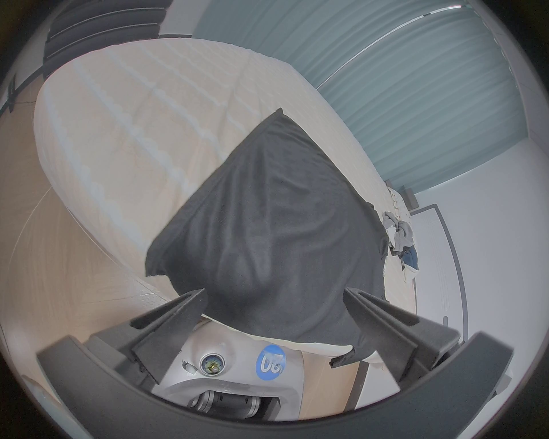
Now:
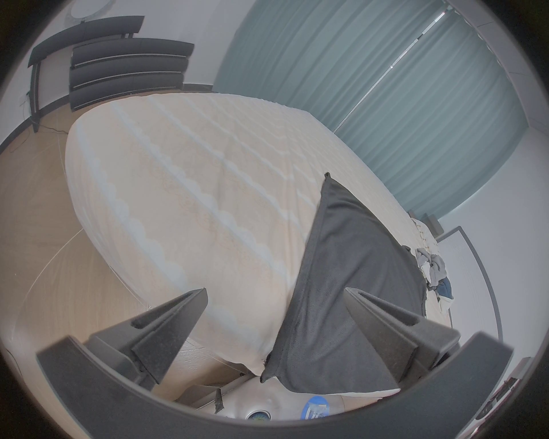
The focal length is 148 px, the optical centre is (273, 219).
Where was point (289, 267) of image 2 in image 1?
[188, 175]
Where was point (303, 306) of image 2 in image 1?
[194, 214]
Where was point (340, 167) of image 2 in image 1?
[304, 112]
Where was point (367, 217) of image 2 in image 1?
[321, 159]
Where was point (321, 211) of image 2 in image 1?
[255, 137]
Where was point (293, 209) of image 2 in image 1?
[214, 128]
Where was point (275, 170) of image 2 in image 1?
[209, 97]
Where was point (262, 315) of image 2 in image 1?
[145, 214]
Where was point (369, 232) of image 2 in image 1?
[318, 172]
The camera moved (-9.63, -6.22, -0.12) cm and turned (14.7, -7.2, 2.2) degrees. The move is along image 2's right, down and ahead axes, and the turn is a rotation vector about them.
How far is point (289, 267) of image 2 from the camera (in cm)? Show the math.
Same point in image 1: (188, 175)
Lens distortion: too large to triangulate
Estimated depth ≈ 17.1 cm
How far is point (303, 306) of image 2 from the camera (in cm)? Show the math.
Same point in image 1: (194, 214)
Lens distortion: too large to triangulate
Estimated depth ≈ 15.0 cm
